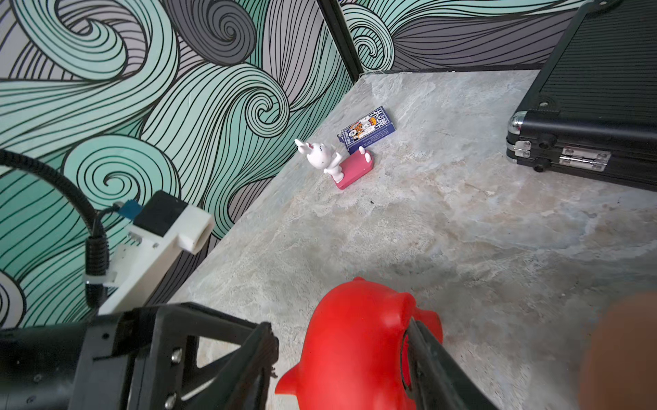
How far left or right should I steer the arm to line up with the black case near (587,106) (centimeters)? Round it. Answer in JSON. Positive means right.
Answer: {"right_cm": 23}
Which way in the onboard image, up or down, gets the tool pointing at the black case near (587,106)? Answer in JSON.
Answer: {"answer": "up"}
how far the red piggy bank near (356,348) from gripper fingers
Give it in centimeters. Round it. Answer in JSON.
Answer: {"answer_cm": 7}
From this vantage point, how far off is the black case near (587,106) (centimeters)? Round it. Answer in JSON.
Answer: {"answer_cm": 21}
